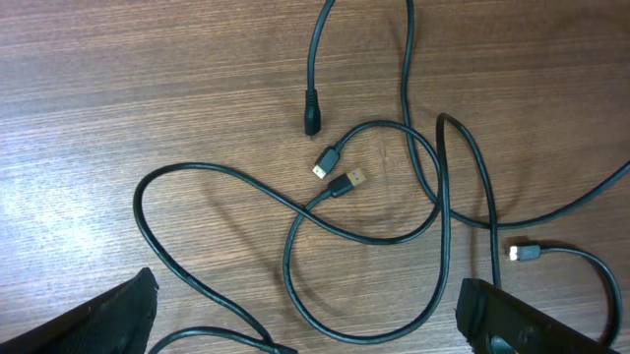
Should the gripper go up or down in the onboard camera view so it's aimed squarely at the black plug at pixel <311, 111>? Answer in JSON.
Answer: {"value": "up"}
I need to center on the small plug at pixel <528, 252>. Shift left or right? Answer in JSON.
Answer: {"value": "right"}
In the direction the gripper is pointing, how far off is the black plug at pixel <311, 111> (m)? Answer in JSON.
Answer: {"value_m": 0.187}
How far forward until the jaws are level with the small plug at pixel <528, 252> (m)? Answer in JSON.
Answer: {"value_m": 0.154}
